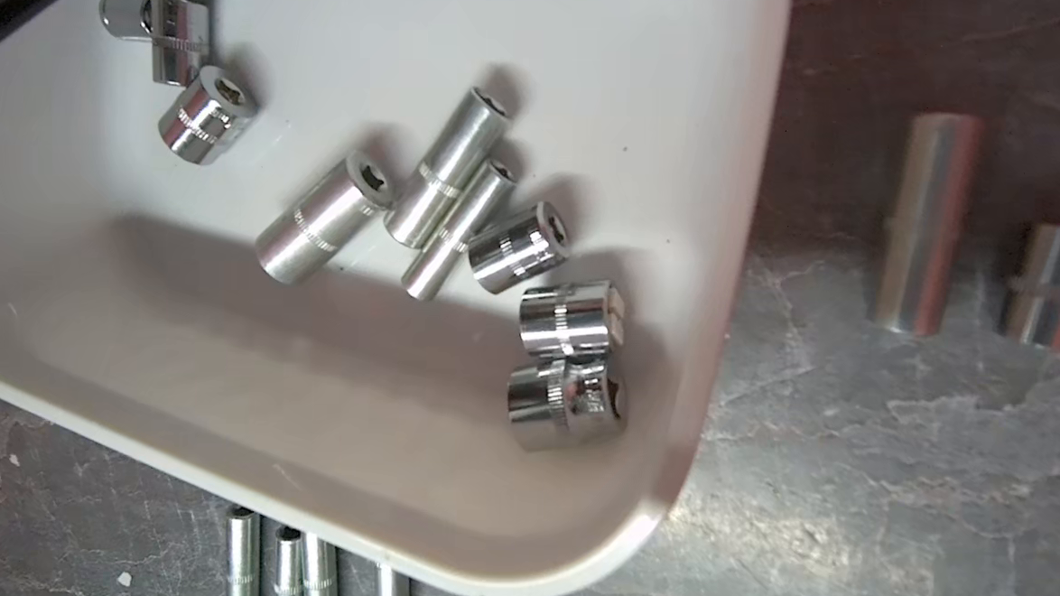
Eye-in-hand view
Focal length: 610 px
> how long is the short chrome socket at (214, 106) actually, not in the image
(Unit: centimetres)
It measures roughly 3.2 cm.
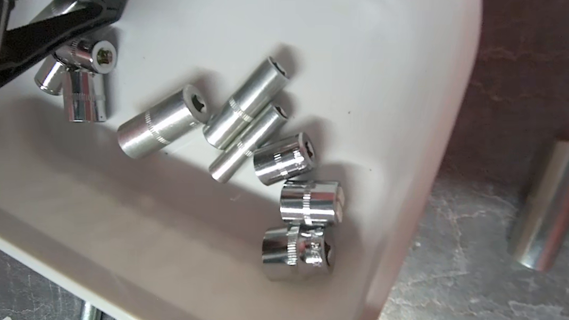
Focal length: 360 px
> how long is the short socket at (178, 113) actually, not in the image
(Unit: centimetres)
It measures roughly 5.2 cm.
